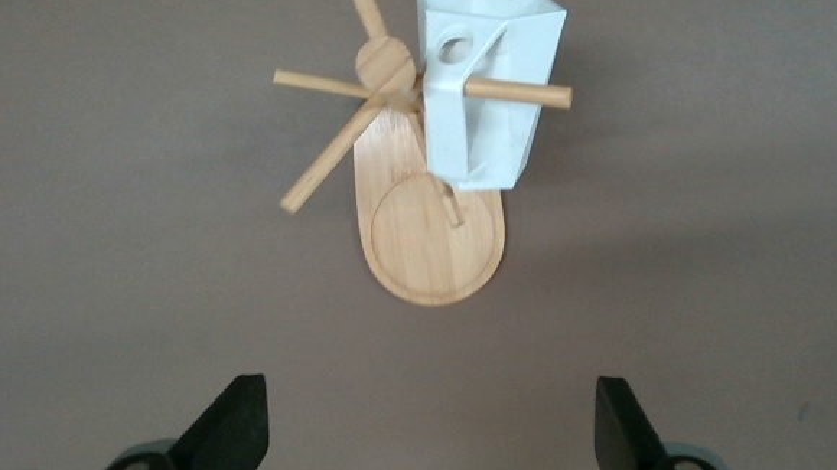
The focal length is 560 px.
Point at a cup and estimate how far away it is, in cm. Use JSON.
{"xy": [491, 129], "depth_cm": 29.1}
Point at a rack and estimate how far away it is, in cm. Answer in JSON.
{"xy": [435, 251], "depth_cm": 53.8}
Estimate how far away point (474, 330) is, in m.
0.558
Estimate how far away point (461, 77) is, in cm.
26.3
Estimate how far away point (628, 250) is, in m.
0.555
